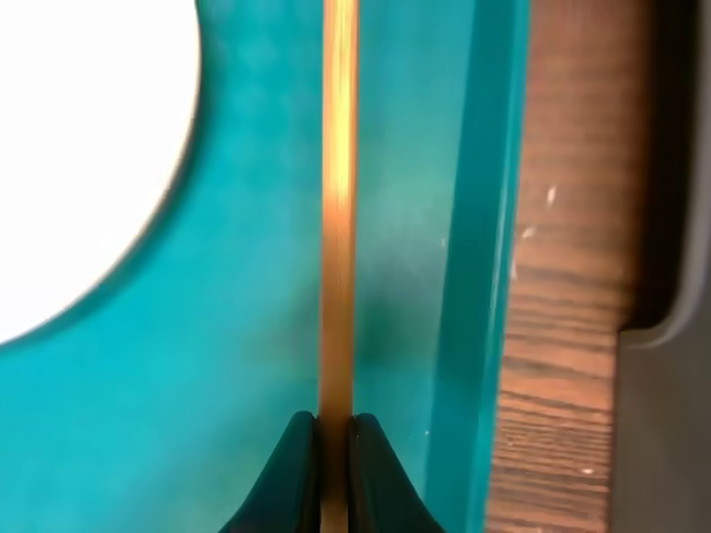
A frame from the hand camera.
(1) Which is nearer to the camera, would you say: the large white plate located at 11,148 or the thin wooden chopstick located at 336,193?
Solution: The thin wooden chopstick
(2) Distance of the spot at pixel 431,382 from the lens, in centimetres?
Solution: 15.5 cm
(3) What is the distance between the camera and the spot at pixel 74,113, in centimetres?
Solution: 16.7 cm
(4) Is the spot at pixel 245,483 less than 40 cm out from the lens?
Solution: Yes
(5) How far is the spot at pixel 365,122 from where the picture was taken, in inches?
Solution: 6.5 in
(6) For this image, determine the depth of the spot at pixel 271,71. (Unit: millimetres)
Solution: 169 mm
